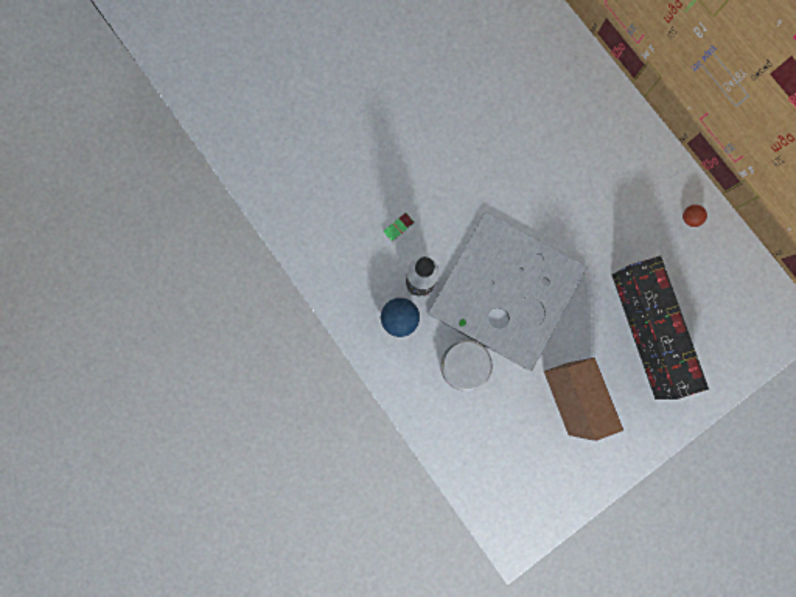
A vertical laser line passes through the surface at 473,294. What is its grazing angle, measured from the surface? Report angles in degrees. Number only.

90

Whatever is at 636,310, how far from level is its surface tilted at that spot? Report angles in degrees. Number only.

89

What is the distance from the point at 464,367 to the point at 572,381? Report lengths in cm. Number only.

19

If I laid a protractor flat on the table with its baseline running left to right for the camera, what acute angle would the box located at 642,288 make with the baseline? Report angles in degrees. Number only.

73

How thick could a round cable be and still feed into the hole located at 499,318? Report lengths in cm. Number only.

4

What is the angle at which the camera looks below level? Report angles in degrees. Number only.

81

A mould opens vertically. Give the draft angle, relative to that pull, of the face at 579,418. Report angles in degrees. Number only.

0

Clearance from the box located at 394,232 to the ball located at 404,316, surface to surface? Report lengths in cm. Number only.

11

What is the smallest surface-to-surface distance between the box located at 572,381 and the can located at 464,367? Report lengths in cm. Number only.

9

